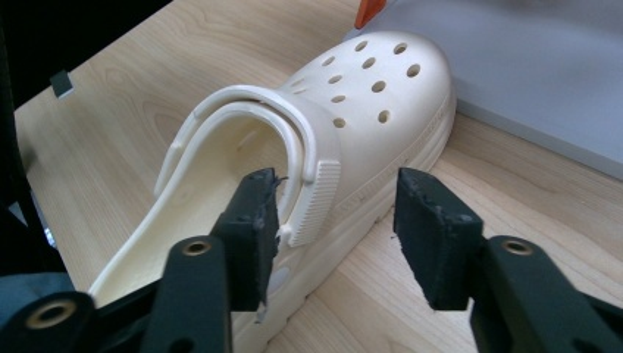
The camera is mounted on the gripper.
**Based on this photo, what's the distance between the perforated toe cap near <368, 94> and the point at <326, 43>, in millimeters? Number only.**
155

**What distance is there between the point at <202, 214> and the point at <551, 214>, in millimeters? Number only.**
202

**Given the perforated toe cap near <368, 94> and the point at <326, 43>, return the one closer to the camera.**
perforated toe cap near <368, 94>

**How far away from the viewer does the point at <309, 234> sit, in millimeters? Number only.**
144

**How far does the camera sit from the point at <316, 96>, in millimeters? Number only.**
177

